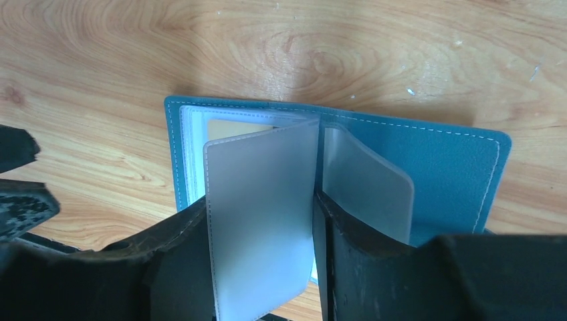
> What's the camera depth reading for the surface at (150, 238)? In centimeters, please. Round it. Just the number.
8
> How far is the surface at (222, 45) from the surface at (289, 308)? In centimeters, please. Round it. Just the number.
17
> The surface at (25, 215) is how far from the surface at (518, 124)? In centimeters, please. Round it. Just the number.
19
